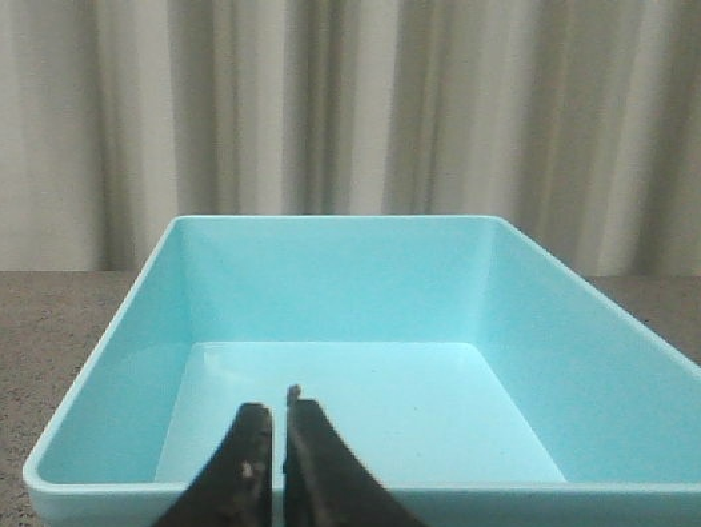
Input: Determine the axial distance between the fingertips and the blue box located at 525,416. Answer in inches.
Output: 9.8 inches
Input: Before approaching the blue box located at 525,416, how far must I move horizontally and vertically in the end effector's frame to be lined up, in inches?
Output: 6.1 inches right, 5.4 inches down
